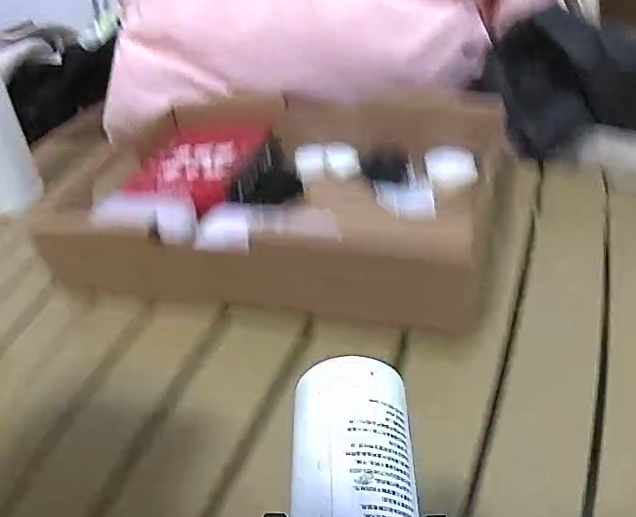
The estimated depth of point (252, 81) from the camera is 51 centimeters.
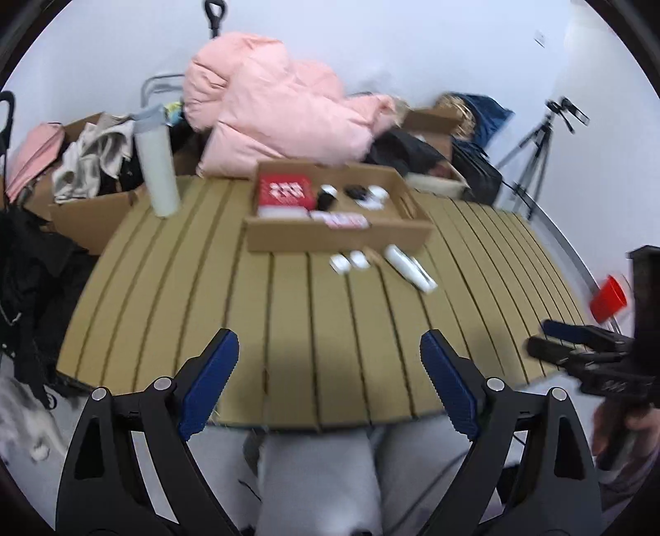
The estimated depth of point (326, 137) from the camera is 50 centimeters.
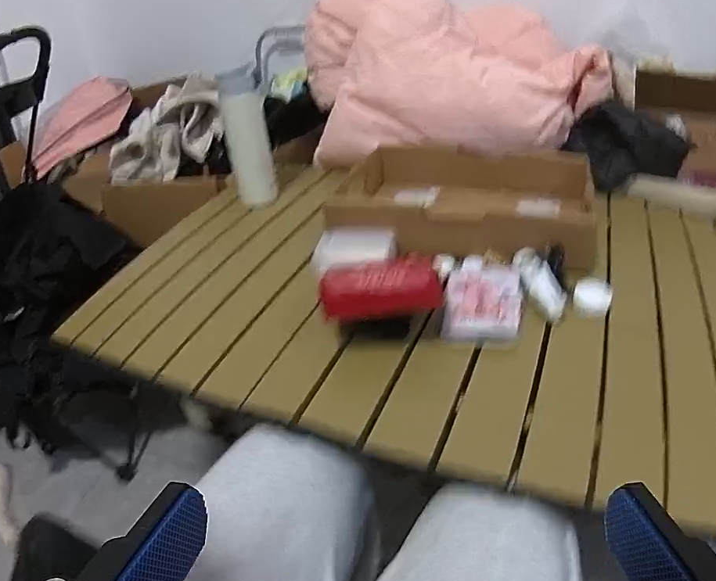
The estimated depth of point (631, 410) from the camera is 34 centimeters.
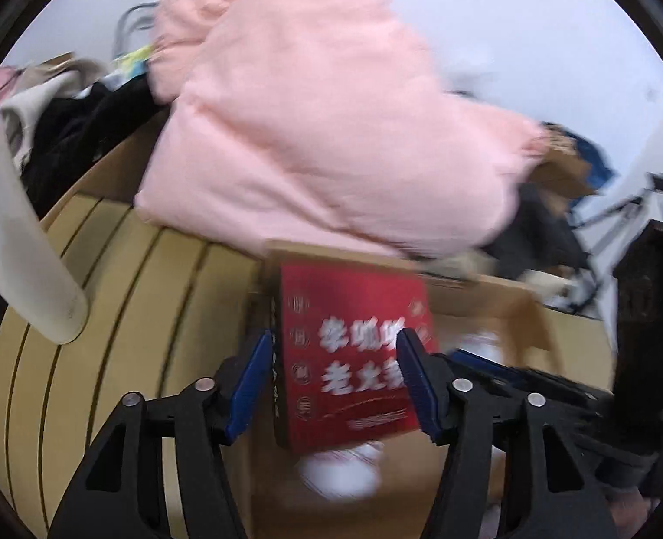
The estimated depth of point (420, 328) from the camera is 17 centimeters.
